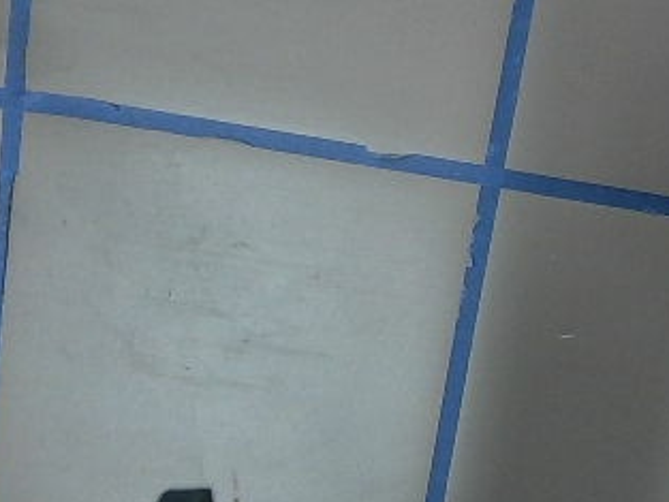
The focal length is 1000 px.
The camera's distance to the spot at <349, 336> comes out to 506 mm.
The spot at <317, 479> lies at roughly 519 mm from the camera.
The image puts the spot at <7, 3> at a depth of 503 mm.
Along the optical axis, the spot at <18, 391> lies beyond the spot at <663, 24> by 70 mm.
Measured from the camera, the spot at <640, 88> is 468 mm away.
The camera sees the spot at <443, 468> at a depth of 510 mm.
